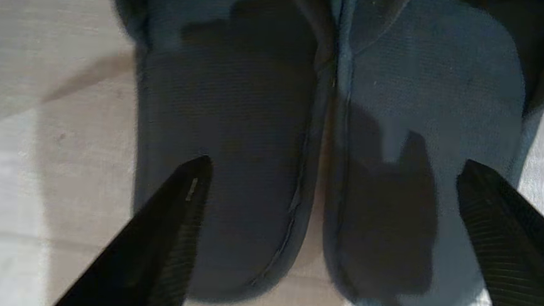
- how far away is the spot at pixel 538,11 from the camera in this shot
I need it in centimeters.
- Estimated at 17.4 centimeters.
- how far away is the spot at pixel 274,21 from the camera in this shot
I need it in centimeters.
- Estimated at 19.2 centimeters.
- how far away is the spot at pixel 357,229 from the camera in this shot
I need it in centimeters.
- Estimated at 18.1 centimeters.
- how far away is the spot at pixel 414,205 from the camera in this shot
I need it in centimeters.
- Estimated at 17.8 centimeters.
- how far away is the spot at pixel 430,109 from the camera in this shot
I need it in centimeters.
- Estimated at 18.0 centimeters.
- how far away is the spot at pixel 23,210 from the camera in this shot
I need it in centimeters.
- Estimated at 21.4 centimeters.
